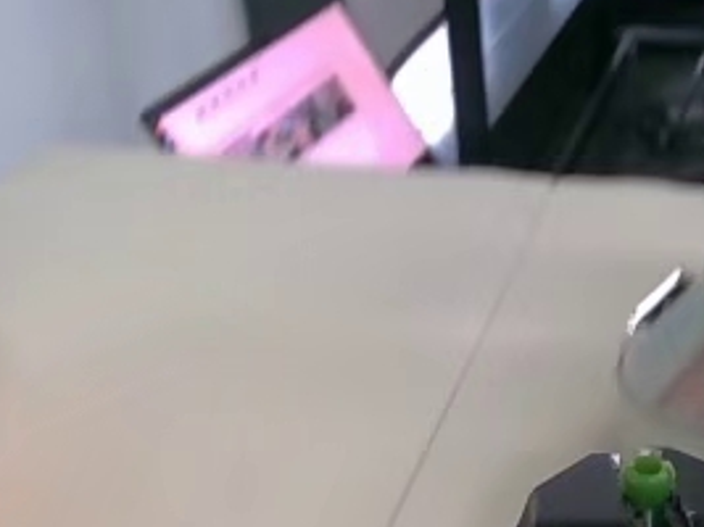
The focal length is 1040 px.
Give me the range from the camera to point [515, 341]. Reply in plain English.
The distance between the lens and point [515, 341] is 52.6 centimeters.
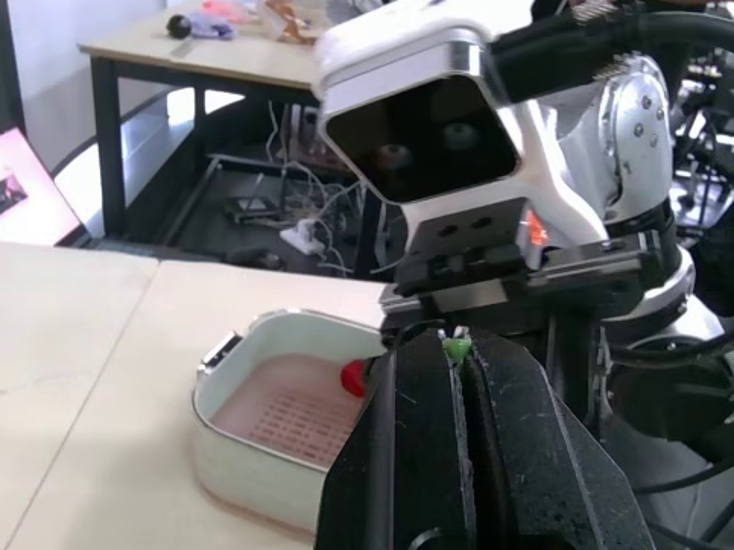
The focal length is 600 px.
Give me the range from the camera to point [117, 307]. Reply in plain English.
The distance between the lens and point [117, 307] is 55.9 centimeters.
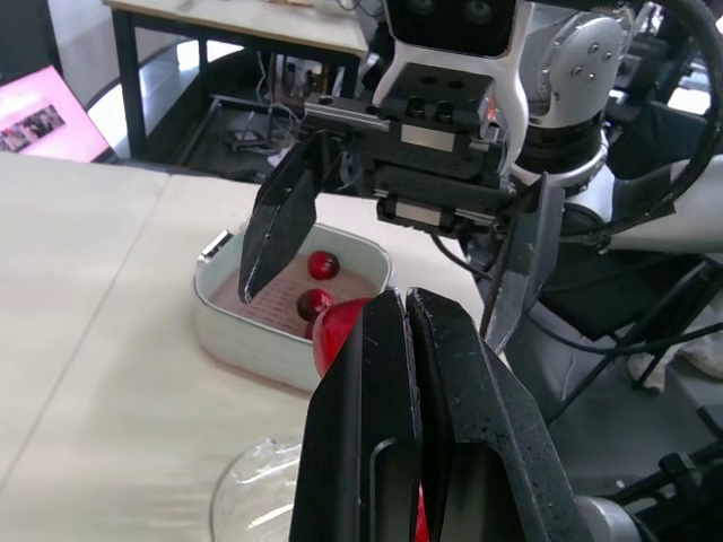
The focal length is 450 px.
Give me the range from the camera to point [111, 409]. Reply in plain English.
The distance between the lens and point [111, 409] is 32.7 centimeters.
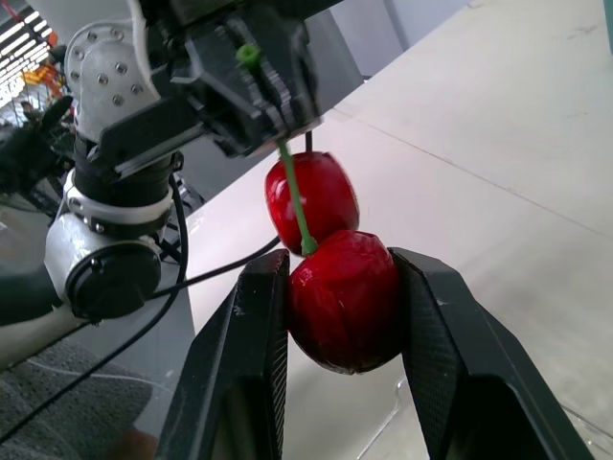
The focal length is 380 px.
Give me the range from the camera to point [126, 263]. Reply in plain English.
The distance between the lens and point [126, 263] is 24.7 centimeters.
